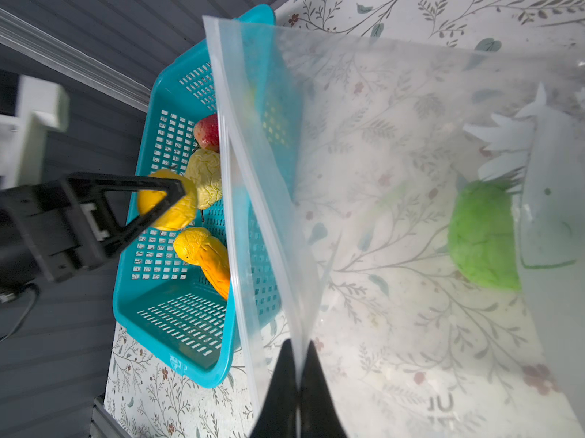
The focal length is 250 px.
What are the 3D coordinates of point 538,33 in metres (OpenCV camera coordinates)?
(0.200, -0.141, 0.190)

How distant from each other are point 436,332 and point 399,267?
0.187ft

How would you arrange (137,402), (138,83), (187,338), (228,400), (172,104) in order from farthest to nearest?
(138,83), (137,402), (172,104), (228,400), (187,338)

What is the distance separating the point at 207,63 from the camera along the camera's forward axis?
32.9 centimetres

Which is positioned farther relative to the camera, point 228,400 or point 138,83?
point 138,83

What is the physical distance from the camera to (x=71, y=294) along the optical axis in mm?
581

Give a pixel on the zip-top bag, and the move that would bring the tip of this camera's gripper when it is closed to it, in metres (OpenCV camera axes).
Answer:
(398, 189), offset (0.104, -0.076, 0.146)

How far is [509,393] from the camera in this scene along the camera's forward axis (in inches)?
6.89

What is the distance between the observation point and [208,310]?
344 millimetres

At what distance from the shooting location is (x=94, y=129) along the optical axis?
0.63m

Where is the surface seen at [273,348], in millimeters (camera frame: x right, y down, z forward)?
(-23, 150, 308)

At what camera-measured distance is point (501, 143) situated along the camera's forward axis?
0.20m

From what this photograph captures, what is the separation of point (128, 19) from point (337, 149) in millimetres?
524

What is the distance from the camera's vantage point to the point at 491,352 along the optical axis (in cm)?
18.3

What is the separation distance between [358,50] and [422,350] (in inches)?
12.13

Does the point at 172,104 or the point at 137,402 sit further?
the point at 137,402

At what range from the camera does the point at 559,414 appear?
0.522ft

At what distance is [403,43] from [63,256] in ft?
1.17
